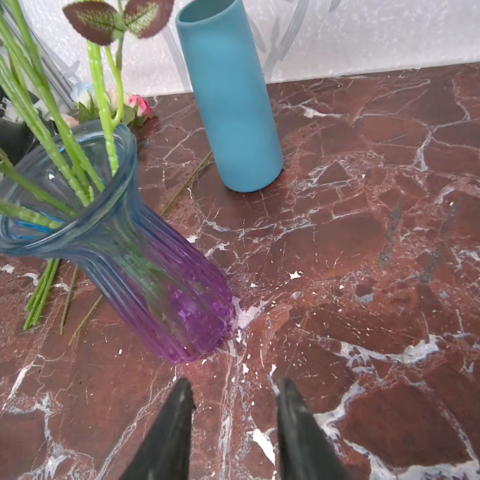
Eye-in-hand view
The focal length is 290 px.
Prompt: How do I reposition the tool tip sideways and up or down so it's aimed at the teal cylinder at pixel [230, 95]?
Response: 0.005 m right; 0.068 m up

Prompt: Tell me whether the jaws would still fall short of the teal cylinder at pixel [230, 95] once pushed 0.1 m along their axis. Answer yes or no.
Response: yes

